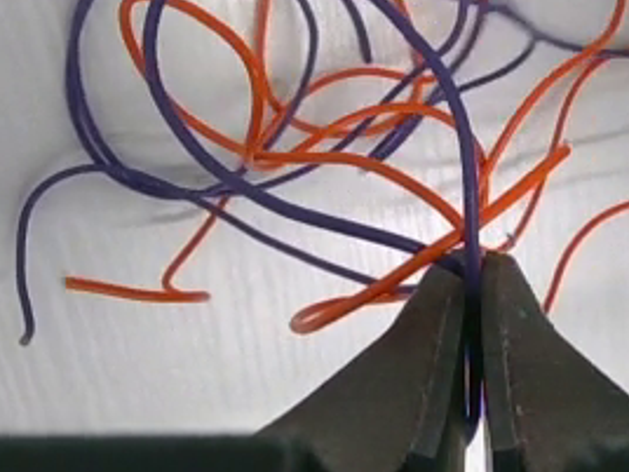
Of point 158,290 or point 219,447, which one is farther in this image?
point 158,290

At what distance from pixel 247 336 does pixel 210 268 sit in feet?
0.067

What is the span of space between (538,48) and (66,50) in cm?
11.3

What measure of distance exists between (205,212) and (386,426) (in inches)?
5.88

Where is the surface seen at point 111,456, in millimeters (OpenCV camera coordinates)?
(-7, 8, 33)

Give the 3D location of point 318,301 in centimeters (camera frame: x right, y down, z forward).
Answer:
(0.0, 1.7, 23.5)

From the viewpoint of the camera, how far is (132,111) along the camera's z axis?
0.213 meters

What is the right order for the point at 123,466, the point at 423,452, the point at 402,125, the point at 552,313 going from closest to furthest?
the point at 123,466, the point at 423,452, the point at 402,125, the point at 552,313

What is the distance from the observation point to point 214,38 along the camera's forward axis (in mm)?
211

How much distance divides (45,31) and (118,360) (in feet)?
0.259

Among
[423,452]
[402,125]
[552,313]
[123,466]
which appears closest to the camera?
[123,466]

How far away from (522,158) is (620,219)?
37mm

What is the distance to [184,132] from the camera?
21.6 cm

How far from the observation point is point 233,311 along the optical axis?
232mm

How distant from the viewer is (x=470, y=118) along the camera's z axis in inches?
9.00

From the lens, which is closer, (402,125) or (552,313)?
(402,125)

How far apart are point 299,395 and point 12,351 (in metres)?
0.069

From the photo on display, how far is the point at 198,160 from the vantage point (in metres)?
0.219

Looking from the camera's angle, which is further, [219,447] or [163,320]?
[163,320]

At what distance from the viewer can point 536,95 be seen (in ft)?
0.755

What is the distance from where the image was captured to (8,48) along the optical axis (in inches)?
8.03

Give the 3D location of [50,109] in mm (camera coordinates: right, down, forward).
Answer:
(-58, -28, 209)

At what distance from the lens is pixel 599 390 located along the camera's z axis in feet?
0.277
